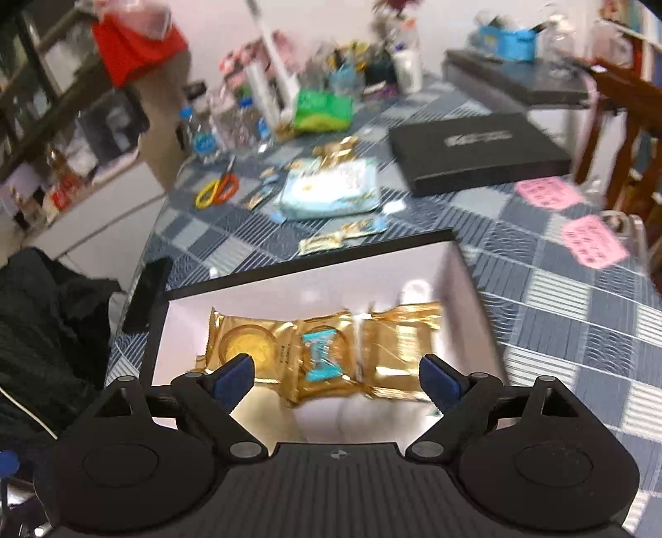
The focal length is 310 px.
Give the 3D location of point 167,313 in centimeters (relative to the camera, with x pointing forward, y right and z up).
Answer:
(31.0, -19.2, -3.2)

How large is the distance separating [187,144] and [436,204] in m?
0.798

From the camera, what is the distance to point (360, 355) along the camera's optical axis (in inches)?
12.00

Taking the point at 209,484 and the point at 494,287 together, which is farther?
the point at 494,287

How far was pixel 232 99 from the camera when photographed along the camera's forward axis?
2.071ft

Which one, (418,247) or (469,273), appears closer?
(469,273)

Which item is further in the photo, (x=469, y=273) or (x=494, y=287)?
(x=494, y=287)

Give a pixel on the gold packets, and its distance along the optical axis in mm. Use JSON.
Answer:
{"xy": [256, 344], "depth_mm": 291}

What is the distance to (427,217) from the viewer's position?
0.443m

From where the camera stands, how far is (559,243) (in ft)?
1.168

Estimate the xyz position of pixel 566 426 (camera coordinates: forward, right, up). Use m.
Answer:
(0.053, 0.054, -0.034)

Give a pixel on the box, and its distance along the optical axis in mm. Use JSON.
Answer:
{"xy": [310, 265], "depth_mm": 292}

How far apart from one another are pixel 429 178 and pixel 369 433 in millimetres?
369

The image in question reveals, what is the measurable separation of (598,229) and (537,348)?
9.78 inches

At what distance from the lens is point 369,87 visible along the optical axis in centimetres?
78.7

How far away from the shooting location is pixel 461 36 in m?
0.840

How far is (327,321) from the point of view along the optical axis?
12.85 inches

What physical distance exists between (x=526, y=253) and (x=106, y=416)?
44.5cm

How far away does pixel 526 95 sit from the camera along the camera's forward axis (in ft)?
1.887
